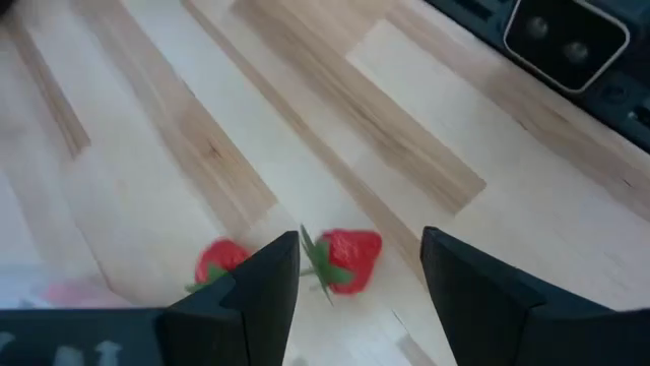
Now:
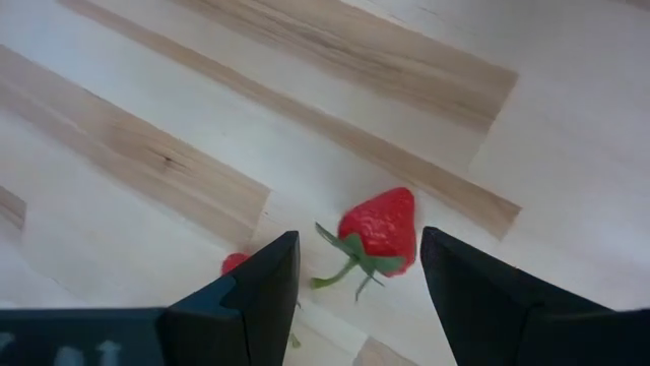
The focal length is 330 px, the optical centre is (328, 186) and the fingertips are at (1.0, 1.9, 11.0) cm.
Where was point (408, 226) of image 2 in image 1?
[369, 259]
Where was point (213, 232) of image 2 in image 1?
[218, 216]
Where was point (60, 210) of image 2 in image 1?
[111, 156]
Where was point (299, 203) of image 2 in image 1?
[294, 219]
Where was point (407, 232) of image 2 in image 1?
[367, 262]
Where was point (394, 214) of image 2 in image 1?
[361, 246]
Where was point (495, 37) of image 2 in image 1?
[479, 153]
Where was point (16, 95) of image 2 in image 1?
[133, 65]
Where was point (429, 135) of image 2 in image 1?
[410, 203]
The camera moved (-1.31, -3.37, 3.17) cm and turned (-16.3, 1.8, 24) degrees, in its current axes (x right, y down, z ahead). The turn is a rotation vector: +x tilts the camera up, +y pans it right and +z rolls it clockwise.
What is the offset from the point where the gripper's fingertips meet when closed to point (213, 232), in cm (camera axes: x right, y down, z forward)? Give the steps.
Same point in image 1: (218, 216)
Lens distortion: small
With the camera's turn undone = (218, 216) rotated by (16.3, -1.8, -24) degrees = (210, 169)
Disparity in y = 169 − 232 = -63 px
Pixels from centre = 169 − 186 = -17 px
Depth = (focal length × move down − pixels from centre × move ahead) ÷ disparity = (330 × (-3.37) − (-17) × 3.17) ÷ (-63) = (-1112.1 − (-53.89)) ÷ (-63) = -1058.21 ÷ (-63) = 16.8 cm
Right of the camera = (x − centre x) × depth ÷ focal length = (213 − 328) × 16.8 ÷ 330 = -5.9 cm
Down from the camera = (y − centre y) × depth ÷ focal length = (232 − 186) × 16.8 ÷ 330 = 2.3 cm
From the fingertips = (right, down, depth) − fingertips = (-5.9, 2.3, 16.8) − (1.0, 1.9, 11.0) = (-6.9, 0.4, 5.8) cm
Is that point where the fingertips would close? no
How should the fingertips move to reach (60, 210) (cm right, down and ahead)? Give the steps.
Same point in image 1: (111, 156)
Lens distortion: small
With the camera's turn undone = (111, 156) rotated by (16.3, -1.8, -24) degrees = (77, 159)
Disparity in y = 159 − 210 = -51 px
Pixels from centre = 159 − 186 = -27 px
Depth = (focal length × move down − pixels from centre × move ahead) ÷ disparity = (330 × (-3.37) − (-27) × 3.17) ÷ (-51) = (-1112.1 − (-85.59)) ÷ (-51) = -1026.51 ÷ (-51) = 20.1 cm
Right of the camera ≈ -16.6 cm
Down from the camera ≈ 1.5 cm
From the fingertips = (right, down, depth) − fingertips = (-16.6, 1.5, 20.1) − (1.0, 1.9, 11.0) = (-17.6, -0.4, 9.1) cm
Is that point where the fingertips would close? no
